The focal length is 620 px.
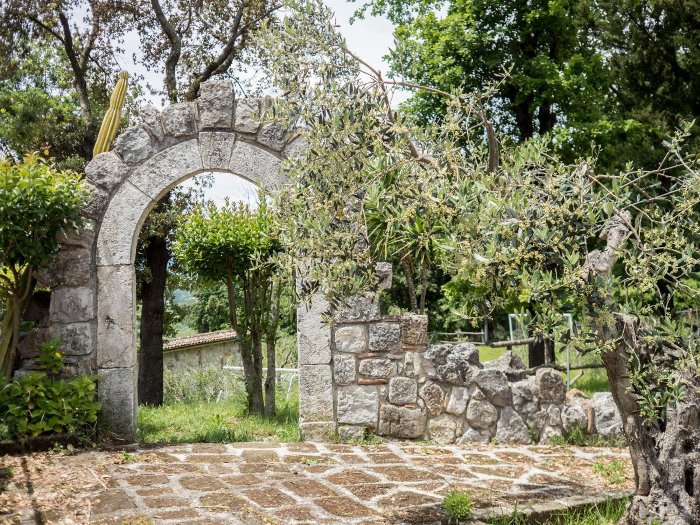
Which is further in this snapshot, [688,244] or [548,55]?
[548,55]

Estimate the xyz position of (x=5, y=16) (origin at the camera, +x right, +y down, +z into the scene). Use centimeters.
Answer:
(-539, -386, 965)

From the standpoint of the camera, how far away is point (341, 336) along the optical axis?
17.9 ft

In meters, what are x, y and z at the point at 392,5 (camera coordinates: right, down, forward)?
(0.85, -5.06, 12.14)

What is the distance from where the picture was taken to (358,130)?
3213mm

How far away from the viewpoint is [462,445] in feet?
17.8

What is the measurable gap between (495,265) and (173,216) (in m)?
7.18

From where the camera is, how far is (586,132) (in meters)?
9.37

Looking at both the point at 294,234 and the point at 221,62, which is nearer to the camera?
the point at 294,234

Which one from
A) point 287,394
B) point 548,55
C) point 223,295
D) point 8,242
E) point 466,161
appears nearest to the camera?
point 466,161

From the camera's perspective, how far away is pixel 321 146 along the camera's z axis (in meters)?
3.33

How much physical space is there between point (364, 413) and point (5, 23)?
28.5 ft

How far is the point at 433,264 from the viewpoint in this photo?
18.8 ft

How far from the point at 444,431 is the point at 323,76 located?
3418 mm

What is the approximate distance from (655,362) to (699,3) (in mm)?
7347

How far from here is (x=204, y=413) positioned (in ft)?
23.9

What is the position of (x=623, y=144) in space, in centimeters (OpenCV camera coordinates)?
(436, -188, 980)

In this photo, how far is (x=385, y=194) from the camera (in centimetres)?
327

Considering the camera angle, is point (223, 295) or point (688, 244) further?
point (223, 295)

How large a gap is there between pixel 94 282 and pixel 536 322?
4272mm

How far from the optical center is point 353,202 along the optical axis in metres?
3.45

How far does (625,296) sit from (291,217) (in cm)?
171

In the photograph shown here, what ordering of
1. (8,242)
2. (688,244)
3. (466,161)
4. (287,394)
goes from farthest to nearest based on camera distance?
(287,394) → (8,242) → (466,161) → (688,244)
